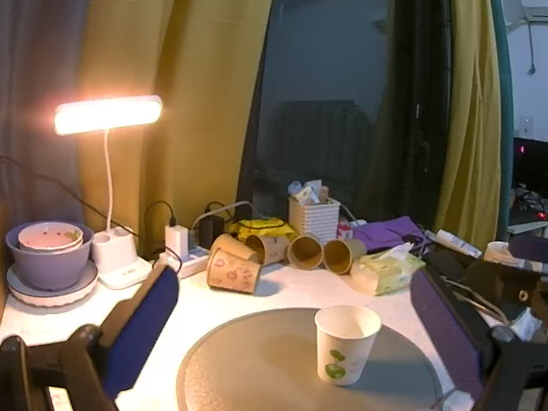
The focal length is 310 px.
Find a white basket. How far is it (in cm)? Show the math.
Pixel: (317, 220)
Opposite edges: (289, 220), (338, 221)
Span in the image = √((338 - 289)² + (221 - 220)²) = 49 px
True span ≈ 11.9 cm
Depth = focal length × true span / span in the image = 310 × 11.9 / 49 = 75.3 cm
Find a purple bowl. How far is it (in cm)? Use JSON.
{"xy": [57, 269], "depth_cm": 34.4}
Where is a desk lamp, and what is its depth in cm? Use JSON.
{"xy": [120, 267], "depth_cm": 48.5}
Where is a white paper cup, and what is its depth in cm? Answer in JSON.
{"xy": [342, 357], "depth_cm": 28.3}
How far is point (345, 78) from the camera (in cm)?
101.3
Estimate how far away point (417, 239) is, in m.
0.729
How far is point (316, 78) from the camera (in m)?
0.898
